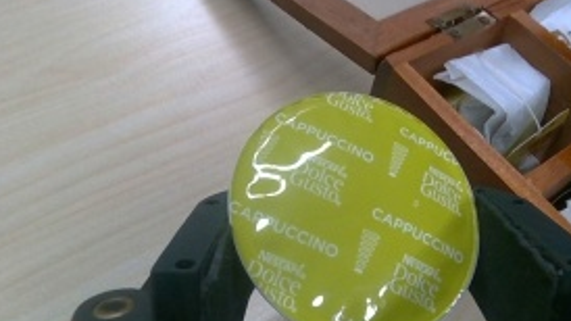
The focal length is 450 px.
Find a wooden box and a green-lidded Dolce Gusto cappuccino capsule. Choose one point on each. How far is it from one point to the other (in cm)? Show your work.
Wooden box: pixel (399, 44), depth ≈ 16.4 cm
Green-lidded Dolce Gusto cappuccino capsule: pixel (351, 209), depth ≈ 8.8 cm
Offset in the image plane ≈ 6.2 cm
Depth offset = 16.4 - 8.8 = 7.6 cm
Total distance = √(offset in the image plane² + depth offset²) = √(6.2² + 7.6²) = 9.8 cm
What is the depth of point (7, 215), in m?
0.164
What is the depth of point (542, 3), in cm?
18.5
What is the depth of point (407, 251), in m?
0.088
